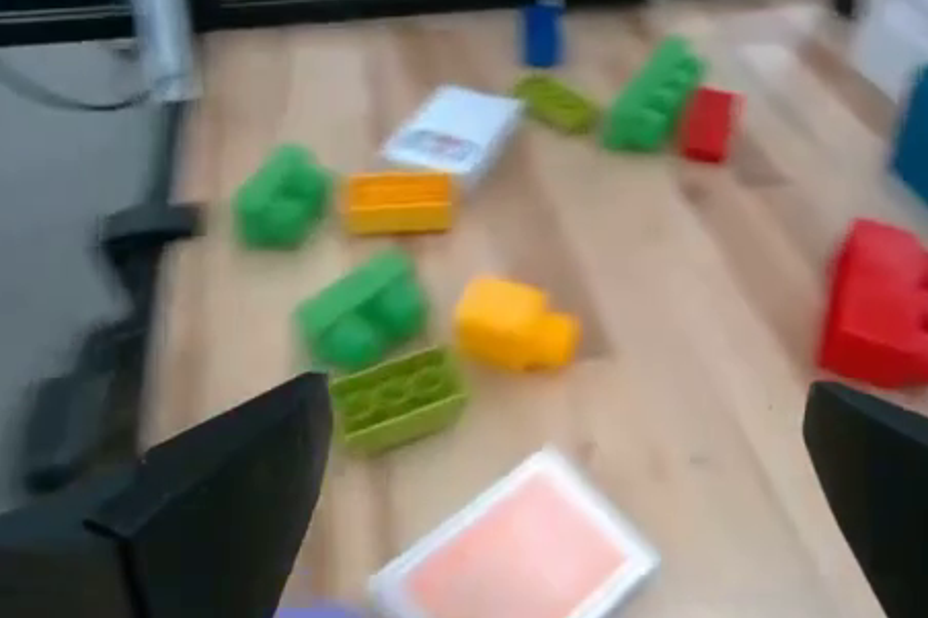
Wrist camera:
Gripper pointing at the yellow brick seen at (514, 321) with under 40mm of offset from its axis? Answer in JSON.
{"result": false}

does the green brick seen at (395, 397) fall within 100mm of gripper tips
Answer in JSON.
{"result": false}

how far do the fingers have to go forward to get to the yellow brick seen at (514, 321)
Measure in mm. Answer in JSON.
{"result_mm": 203}

What's the horizontal offset of the card from the tool tip in this view (mm)? Answer in JSON. Positive means right.
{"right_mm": -10}

How deep is the card relative to the fingertips, in the gripper's pointing direction (mm)? Answer in JSON.
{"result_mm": 112}

